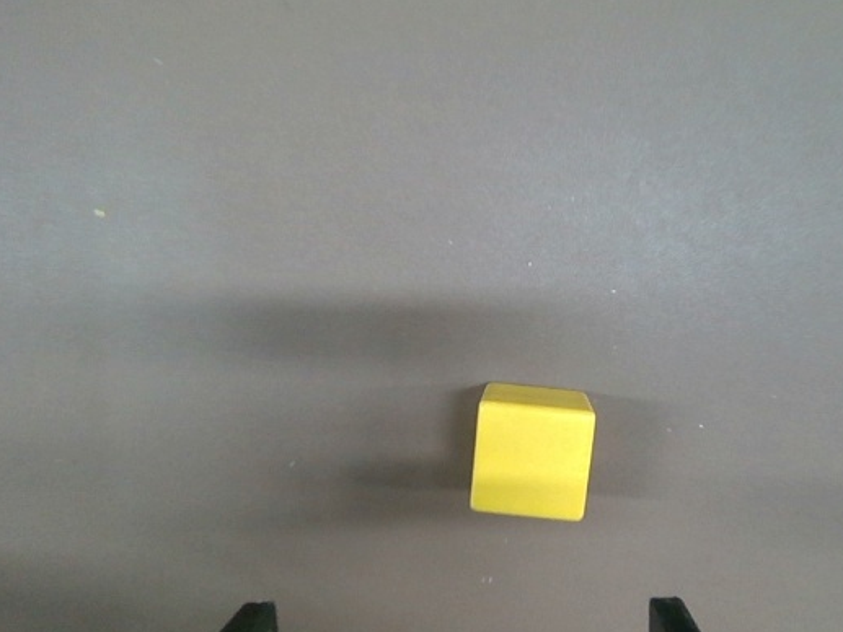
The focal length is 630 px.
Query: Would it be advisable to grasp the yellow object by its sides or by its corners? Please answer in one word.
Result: Sides
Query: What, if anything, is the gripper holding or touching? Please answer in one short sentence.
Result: The gripper does not appear to be holding or touching anything.
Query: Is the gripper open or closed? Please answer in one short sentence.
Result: The gripper is open.
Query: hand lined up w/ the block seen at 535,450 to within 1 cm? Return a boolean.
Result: False
